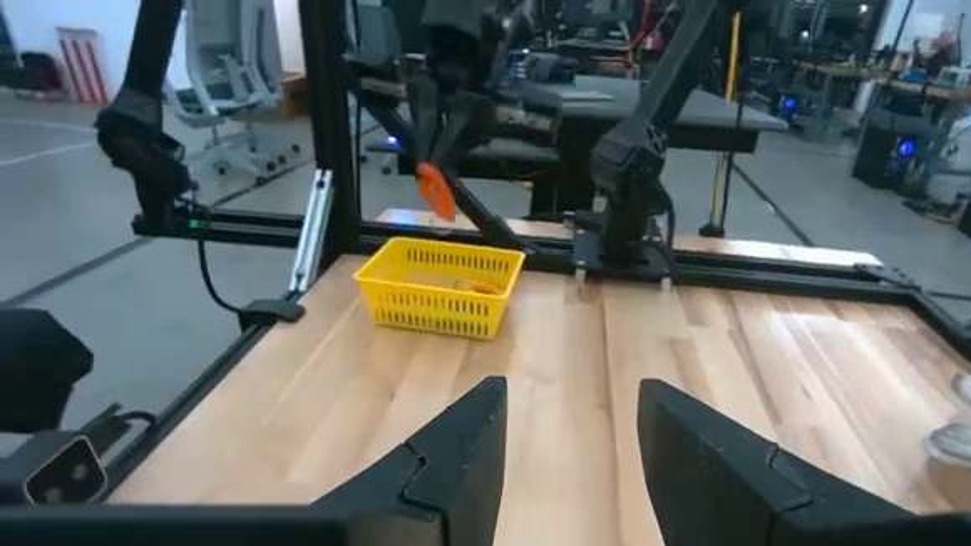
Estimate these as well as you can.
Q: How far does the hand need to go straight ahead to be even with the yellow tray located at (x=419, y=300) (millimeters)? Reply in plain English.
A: 399 millimeters or so.
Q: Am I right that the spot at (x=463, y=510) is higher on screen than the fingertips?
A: No.
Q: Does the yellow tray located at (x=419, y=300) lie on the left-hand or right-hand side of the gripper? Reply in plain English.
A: My answer: left.
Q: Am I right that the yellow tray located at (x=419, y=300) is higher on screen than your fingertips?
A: Yes.
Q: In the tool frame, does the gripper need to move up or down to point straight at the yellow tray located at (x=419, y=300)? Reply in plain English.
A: The gripper should go down.
